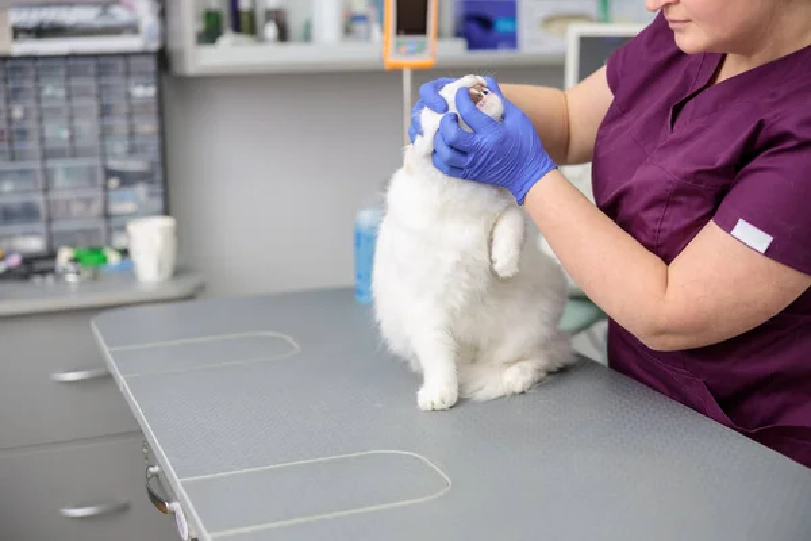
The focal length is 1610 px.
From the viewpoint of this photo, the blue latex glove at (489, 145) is 6 ft away.
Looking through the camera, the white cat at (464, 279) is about 7 ft away.
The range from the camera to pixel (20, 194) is 9 ft.
